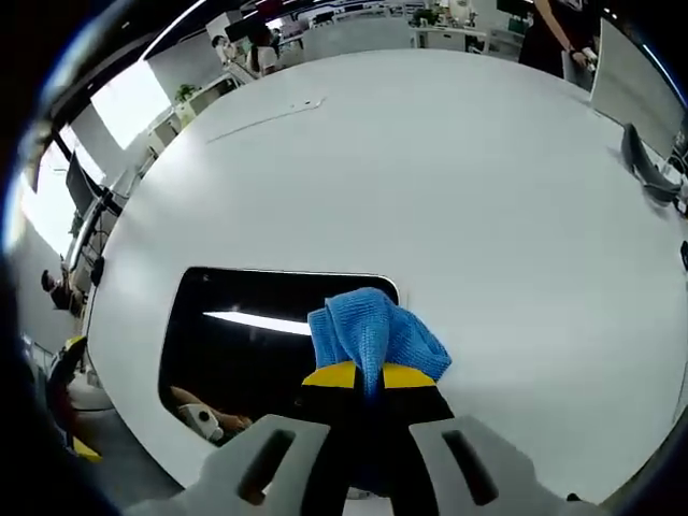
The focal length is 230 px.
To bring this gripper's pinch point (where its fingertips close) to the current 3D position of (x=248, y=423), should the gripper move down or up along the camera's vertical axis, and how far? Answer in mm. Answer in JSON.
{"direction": "down", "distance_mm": 61}

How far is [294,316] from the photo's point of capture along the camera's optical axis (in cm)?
15.3

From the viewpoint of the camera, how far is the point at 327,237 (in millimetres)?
186

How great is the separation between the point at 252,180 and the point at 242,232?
8.8cm

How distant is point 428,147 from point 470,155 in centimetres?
4.8

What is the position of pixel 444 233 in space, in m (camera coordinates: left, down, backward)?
(-0.069, -0.022, -0.166)

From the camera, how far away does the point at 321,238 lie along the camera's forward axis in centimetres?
18.6

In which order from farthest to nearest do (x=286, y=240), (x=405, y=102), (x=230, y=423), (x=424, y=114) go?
(x=405, y=102) → (x=424, y=114) → (x=286, y=240) → (x=230, y=423)

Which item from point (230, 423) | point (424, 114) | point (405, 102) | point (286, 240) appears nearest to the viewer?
point (230, 423)

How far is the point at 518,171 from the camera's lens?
184 millimetres

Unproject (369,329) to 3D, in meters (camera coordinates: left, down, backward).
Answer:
(-0.006, 0.031, -0.101)

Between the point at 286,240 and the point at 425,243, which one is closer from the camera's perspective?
the point at 425,243

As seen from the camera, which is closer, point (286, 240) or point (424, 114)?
point (286, 240)

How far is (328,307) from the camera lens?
11.0 centimetres

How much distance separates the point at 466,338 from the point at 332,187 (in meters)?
0.18

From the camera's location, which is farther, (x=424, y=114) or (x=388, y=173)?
(x=424, y=114)

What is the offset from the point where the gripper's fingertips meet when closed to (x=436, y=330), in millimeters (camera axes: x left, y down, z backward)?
(-41, -11, -6)

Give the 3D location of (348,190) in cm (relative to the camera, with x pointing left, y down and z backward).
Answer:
(0.6, -6.7, -20.7)

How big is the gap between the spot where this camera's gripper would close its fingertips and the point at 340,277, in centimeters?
5.9

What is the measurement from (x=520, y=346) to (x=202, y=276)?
0.28 meters

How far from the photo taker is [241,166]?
0.28 meters

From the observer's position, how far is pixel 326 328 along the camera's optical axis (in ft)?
0.38

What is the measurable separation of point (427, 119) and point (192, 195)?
0.37 meters

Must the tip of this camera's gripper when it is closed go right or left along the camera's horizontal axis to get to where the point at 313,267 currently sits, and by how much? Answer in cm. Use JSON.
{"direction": "left", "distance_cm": 4.4}

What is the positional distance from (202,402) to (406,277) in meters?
0.20

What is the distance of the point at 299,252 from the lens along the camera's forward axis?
18.4cm

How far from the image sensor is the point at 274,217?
210 mm
